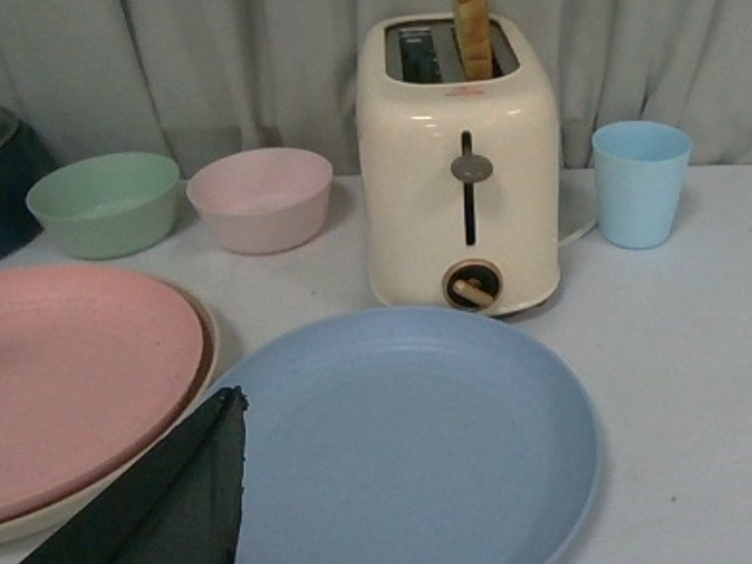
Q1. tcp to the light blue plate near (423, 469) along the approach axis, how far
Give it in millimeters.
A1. 220

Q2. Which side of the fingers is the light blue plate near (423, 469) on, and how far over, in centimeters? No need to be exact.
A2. left 3

